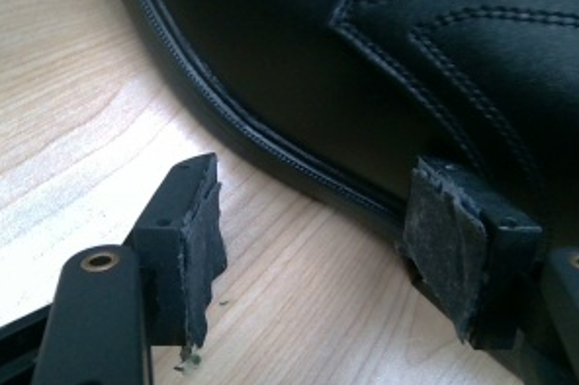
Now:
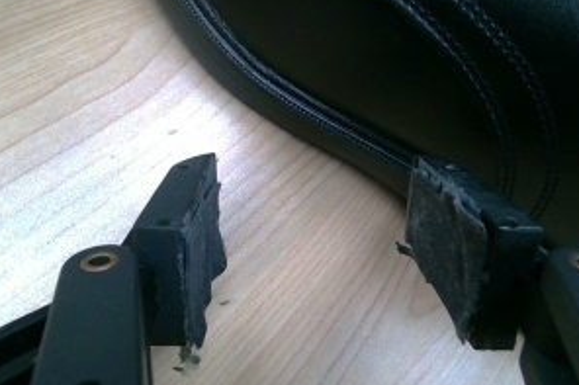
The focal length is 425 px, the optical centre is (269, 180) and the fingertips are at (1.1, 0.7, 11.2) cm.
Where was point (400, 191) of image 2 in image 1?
[390, 237]
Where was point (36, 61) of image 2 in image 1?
[25, 119]
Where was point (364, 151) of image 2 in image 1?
[357, 203]
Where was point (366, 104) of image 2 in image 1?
[358, 160]
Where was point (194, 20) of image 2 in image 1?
[184, 73]
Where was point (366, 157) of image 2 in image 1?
[357, 207]
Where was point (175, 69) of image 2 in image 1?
[165, 121]
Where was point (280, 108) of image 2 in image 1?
[273, 160]
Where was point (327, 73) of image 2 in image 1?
[319, 130]
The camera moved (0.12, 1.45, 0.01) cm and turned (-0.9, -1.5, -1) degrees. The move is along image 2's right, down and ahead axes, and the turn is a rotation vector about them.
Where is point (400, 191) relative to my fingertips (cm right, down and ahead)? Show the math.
In image 1: (390, 237)
Lens distortion: small
Corrected for the turn = (390, 237) rotated by (0.9, 1.5, 1) degrees = (401, 233)
Shift in y = 233 - 191 = 42 px
Pixels from centre = 233 - 180 = 53 px
Depth = (focal length · move down - pixels from centre · move ahead) / shift = (425 · 1.45 - 53 · 0.01) / 42 = (616.25 - 0.53) / 42 = 615.72 / 42 = 14.7 cm
Right of the camera = (x - centre x) · depth / focal length = (400 - 269) · 14.7 / 425 = 4.5 cm
Down from the camera = (y - centre y) · depth / focal length = (191 - 180) · 14.7 / 425 = 0.4 cm
From the fingertips = (right, down, depth) - fingertips = (4.5, 0.4, 14.7) - (1.1, 0.7, 11.2) = (3.4, -0.3, 3.5) cm
Between the fingers? no
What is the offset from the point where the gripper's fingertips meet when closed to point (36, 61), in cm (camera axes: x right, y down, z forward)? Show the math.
In image 1: (25, 119)
Lens distortion: small
Corrected for the turn = (25, 119) rotated by (0.9, 1.5, 1) degrees = (40, 109)
Shift in y = 109 - 61 = 48 px
Pixels from centre = 109 - 180 = -71 px
Depth = (focal length · move down - pixels from centre · move ahead) / shift = (425 · 1.45 - (-71) · 0.01) / 48 = (616.25 - (-0.71)) / 48 = 616.96 / 48 = 12.9 cm
Right of the camera ≈ -7.2 cm
Down from the camera ≈ -3.7 cm
From the fingertips = (right, down, depth) - fingertips = (-7.2, -3.7, 12.9) - (1.1, 0.7, 11.2) = (-8.3, -4.4, 1.7) cm
Between the fingers? no
